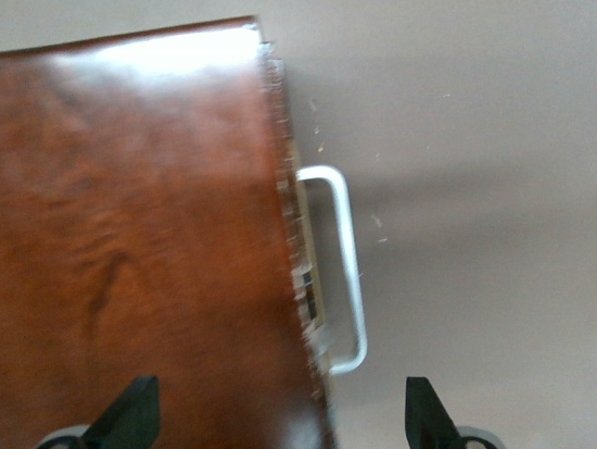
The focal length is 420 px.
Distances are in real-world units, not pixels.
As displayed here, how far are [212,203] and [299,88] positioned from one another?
0.226 metres

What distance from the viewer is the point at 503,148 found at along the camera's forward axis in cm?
44.8

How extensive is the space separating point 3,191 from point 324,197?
0.292 metres

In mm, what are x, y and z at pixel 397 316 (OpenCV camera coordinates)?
(119, 111, 501)

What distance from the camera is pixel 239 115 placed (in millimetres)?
229

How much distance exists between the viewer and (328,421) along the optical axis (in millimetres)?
291

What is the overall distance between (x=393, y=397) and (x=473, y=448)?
470mm

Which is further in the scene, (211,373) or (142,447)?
(211,373)

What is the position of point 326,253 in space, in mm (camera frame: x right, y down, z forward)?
(31, 33, 474)

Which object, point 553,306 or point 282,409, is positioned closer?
point 282,409

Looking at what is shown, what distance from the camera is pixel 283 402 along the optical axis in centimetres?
27.9

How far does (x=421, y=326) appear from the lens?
506 millimetres

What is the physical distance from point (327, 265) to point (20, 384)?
0.990 feet

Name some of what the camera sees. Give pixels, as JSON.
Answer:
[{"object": "handle", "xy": [350, 260]}]

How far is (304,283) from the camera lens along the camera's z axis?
0.261 meters

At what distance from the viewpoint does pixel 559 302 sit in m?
0.504

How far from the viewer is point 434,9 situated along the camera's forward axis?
16.03 inches

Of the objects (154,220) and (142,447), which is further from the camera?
(154,220)
